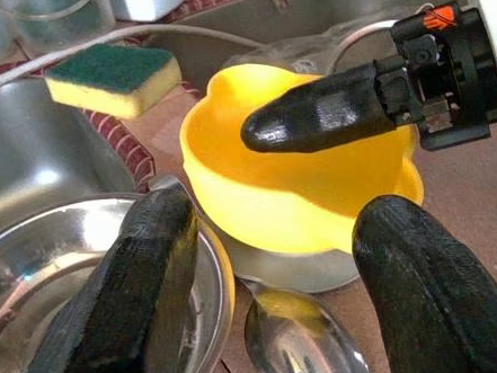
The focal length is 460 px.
Q1. Viewed in portrait after a clockwise quarter-turn, does the sponge lie toward the bottom or top?
A1. top

Q2. For the sponge to be deleted by the crop, which half of the frame should be trimmed off, right or left?
A2. left

